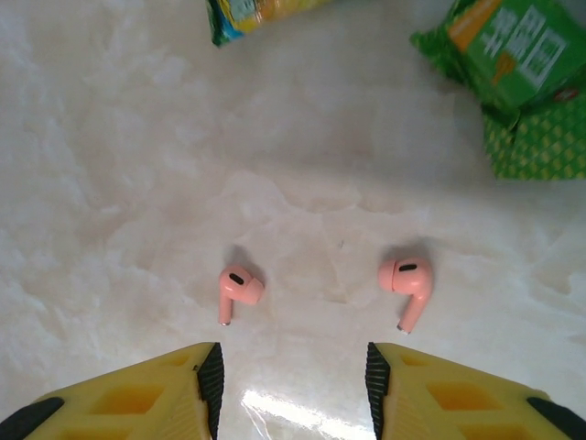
**From the camera's view, to catch the smaller green packet seen at 515,50 before it topples sideways into the colourful snack packet seen at 234,18, put the support on its left or right side?**
left

**In a y-up frame laid over the photo, is the y component of the offset vector from the pink earbud seen at 239,286 toward the smaller green packet seen at 515,50 positive or negative?**
positive

**Seen from the wrist camera, if a straight sideways move brings the gripper against the smaller green packet seen at 515,50, which side of the smaller green packet seen at 515,50, left or right, stays untouched?**
right

**If the photo were read like a map with north at the top, which of the pink earbud seen at 239,286 or the colourful snack packet seen at 234,18 would be further north?**
the colourful snack packet

